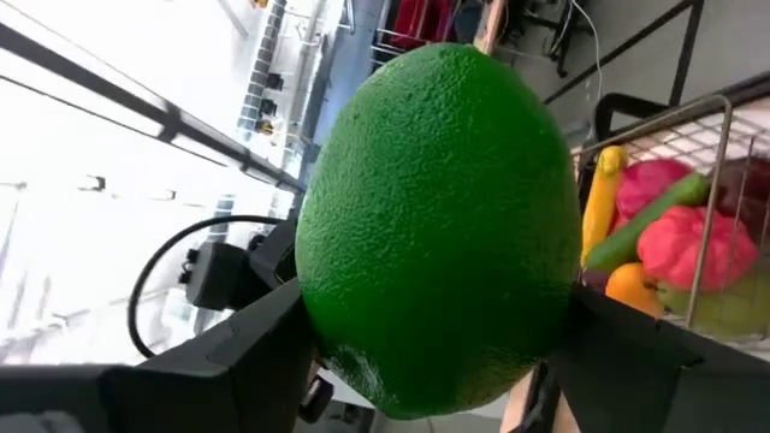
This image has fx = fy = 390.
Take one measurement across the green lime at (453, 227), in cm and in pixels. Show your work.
Real size ≈ 6.0 cm
Opposite edges: (295, 247), (578, 212)
Size in pixels = √((578 − 295)² + (247 − 212)²) = 285 px
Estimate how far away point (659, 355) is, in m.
0.06
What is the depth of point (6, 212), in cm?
205.6
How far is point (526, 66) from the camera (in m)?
3.87
